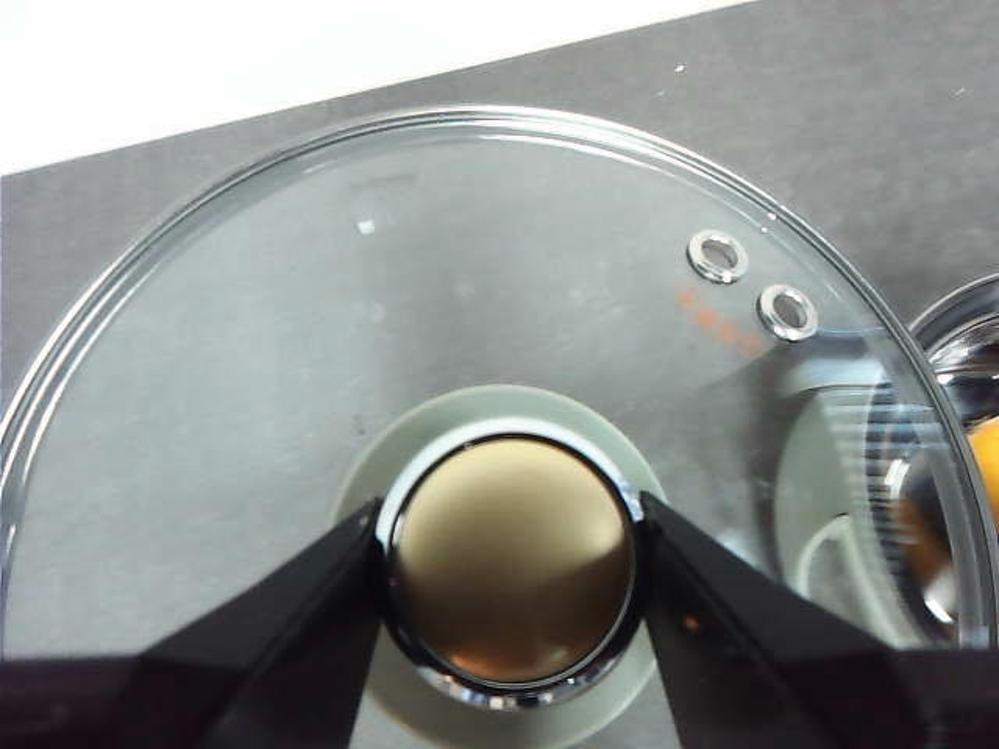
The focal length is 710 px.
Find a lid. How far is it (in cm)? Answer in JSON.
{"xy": [411, 258], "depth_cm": 53.2}
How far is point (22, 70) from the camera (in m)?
0.48
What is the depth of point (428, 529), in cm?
10.7
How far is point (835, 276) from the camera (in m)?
0.19
